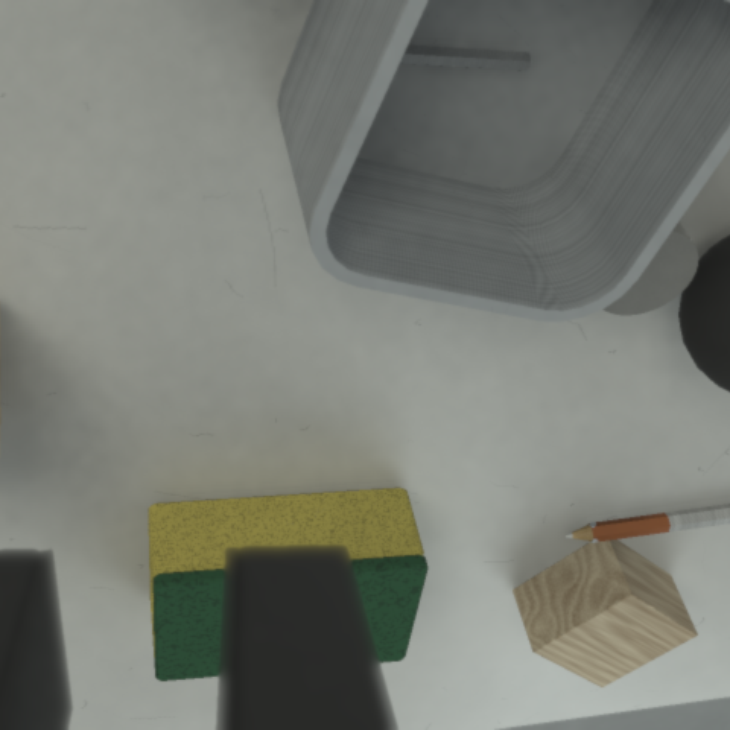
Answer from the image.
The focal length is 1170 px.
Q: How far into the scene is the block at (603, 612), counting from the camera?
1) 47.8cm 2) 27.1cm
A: 1)
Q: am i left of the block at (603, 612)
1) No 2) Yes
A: 2)
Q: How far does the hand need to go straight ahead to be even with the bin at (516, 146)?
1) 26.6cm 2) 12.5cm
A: 1)
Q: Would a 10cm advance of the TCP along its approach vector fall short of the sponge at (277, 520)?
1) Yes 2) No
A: 1)
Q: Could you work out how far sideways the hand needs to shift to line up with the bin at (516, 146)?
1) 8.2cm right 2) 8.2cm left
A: 1)
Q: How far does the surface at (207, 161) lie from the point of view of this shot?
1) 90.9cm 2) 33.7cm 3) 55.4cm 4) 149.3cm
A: 2)
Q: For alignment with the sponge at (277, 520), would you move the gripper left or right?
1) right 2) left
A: 1)
